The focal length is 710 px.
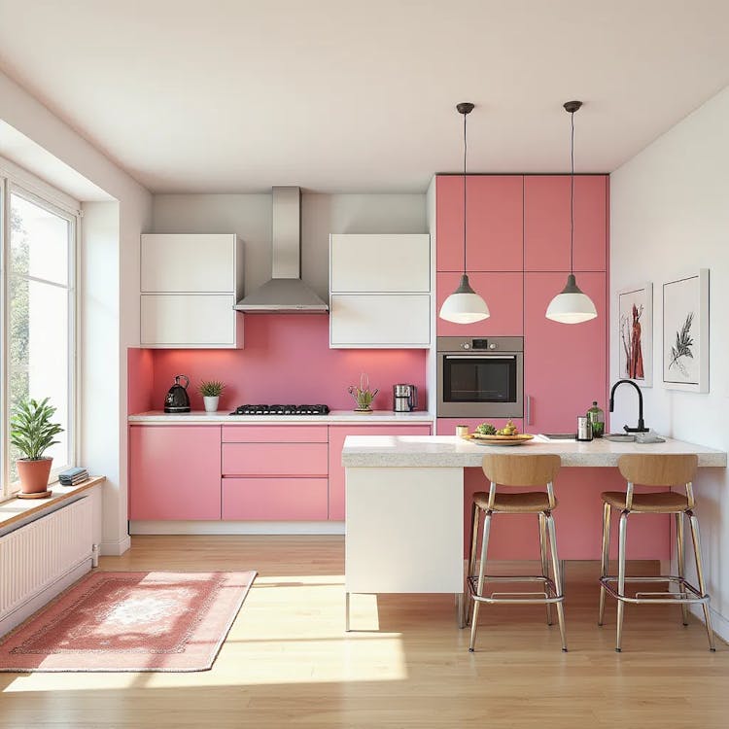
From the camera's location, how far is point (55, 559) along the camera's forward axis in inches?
163

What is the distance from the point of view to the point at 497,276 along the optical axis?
17.2 feet

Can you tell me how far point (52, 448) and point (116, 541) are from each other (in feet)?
2.76

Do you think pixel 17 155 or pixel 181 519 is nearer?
pixel 17 155

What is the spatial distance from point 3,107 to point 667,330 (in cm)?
370

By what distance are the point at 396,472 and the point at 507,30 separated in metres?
2.08

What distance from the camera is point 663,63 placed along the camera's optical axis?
3.27m

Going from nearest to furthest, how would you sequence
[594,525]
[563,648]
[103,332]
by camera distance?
1. [563,648]
2. [594,525]
3. [103,332]

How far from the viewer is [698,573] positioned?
3.40m

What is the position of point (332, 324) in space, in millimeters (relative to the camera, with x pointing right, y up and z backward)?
(-249, 318, -5598)

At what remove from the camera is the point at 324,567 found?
4727 millimetres

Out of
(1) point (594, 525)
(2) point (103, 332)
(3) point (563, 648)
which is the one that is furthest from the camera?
(2) point (103, 332)

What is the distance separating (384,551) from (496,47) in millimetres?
2425

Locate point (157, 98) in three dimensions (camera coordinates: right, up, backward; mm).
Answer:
(-1089, 1402, -3746)

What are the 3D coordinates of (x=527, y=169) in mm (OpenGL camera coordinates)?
(1179, 1412, -5145)

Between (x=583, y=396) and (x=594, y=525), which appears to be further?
(x=583, y=396)

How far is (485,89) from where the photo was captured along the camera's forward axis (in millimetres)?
3613

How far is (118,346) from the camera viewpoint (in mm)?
5062

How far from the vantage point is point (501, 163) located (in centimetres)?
500

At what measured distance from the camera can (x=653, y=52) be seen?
316cm

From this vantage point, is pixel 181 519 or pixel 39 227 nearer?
pixel 39 227

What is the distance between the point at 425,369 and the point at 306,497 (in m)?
1.46

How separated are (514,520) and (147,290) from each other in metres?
3.36
